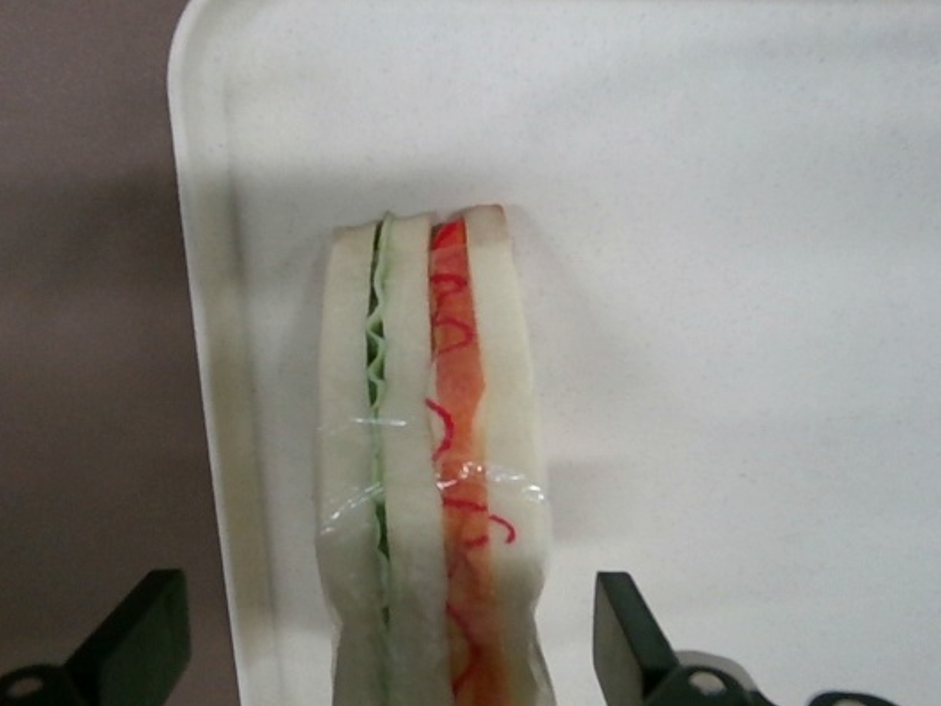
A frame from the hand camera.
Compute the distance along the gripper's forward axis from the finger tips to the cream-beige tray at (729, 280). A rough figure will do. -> 5 cm
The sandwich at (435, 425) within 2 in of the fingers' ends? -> yes
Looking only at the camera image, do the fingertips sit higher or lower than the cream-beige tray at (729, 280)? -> lower
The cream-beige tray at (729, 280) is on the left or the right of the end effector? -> right
